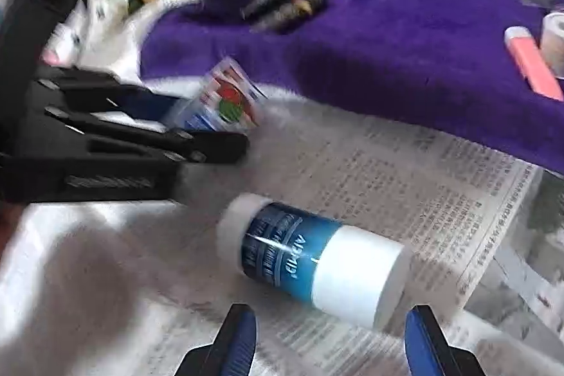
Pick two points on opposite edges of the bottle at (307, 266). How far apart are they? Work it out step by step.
True span ≈ 3.1 cm
Edge pixels: (296, 297), (325, 218)
Apparent span = sqrt((325 - 296)^2 + (297 - 218)^2) = 84 px
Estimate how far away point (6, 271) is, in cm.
22.2
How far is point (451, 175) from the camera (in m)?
0.186
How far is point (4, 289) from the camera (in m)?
0.213
